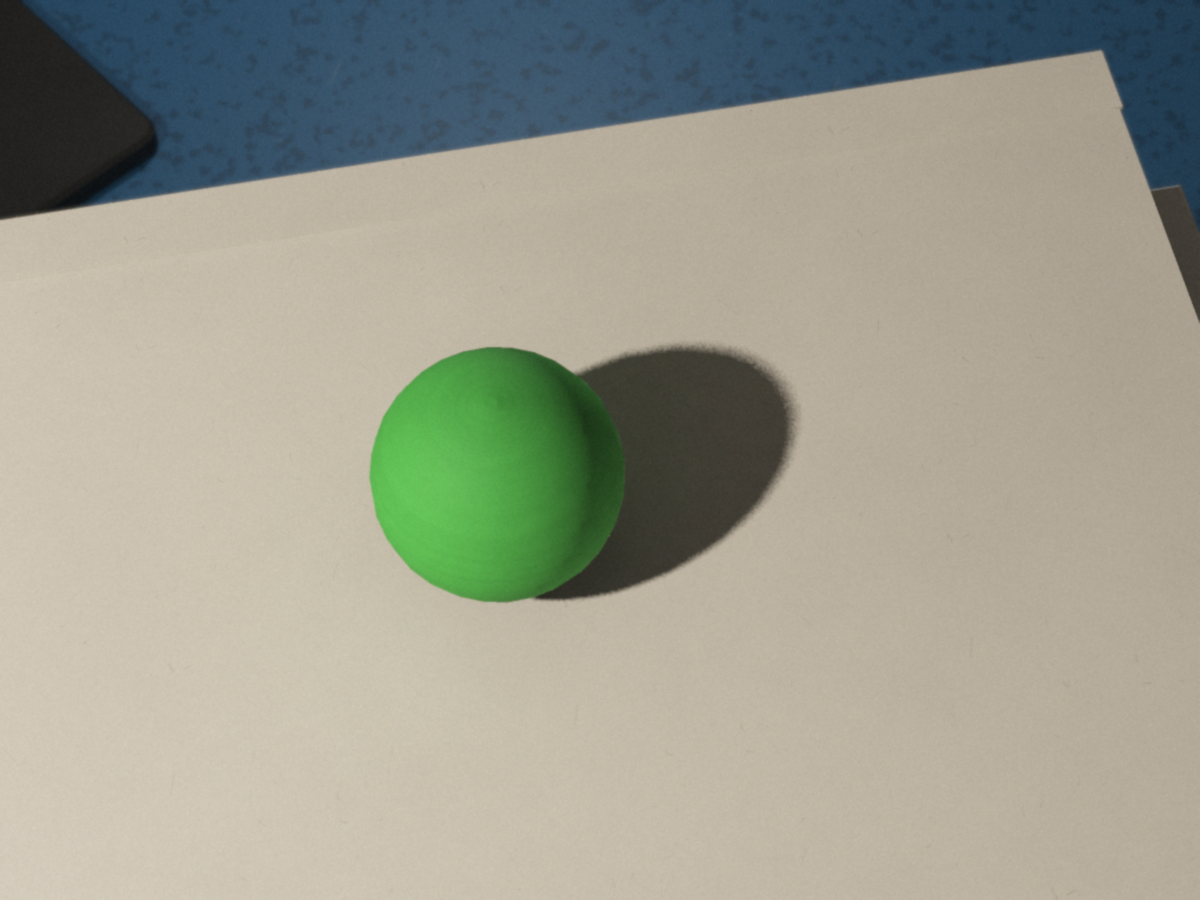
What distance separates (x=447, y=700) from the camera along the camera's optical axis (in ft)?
1.391

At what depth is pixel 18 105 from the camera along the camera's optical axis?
106.8 cm

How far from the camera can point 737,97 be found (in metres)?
1.077

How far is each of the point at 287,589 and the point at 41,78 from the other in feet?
2.242

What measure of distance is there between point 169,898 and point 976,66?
0.743 m

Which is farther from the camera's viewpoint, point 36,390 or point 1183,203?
point 1183,203

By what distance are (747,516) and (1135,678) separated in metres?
0.067

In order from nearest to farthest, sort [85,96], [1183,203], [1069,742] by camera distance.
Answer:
[1069,742] < [1183,203] < [85,96]

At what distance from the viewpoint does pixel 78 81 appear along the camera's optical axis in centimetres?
107.4

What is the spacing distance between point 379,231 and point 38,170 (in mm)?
606

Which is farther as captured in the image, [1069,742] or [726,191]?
[726,191]

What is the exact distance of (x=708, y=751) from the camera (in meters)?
0.418

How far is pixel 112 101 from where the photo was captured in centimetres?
106.8

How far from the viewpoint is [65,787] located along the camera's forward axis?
0.417 m

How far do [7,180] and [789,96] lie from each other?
0.308 m

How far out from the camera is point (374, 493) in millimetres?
417

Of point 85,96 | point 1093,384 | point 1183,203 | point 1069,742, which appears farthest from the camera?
point 85,96

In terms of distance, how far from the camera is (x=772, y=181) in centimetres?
47.9

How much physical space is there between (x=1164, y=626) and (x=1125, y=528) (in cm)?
1.9

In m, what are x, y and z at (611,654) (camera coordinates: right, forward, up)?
(0.002, 0.428, -0.032)

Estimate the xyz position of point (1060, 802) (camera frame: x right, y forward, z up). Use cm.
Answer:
(7.0, 41.2, -5.4)

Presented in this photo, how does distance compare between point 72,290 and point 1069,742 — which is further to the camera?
point 72,290

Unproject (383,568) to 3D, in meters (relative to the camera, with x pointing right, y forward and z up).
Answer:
(-0.035, 0.437, -0.019)
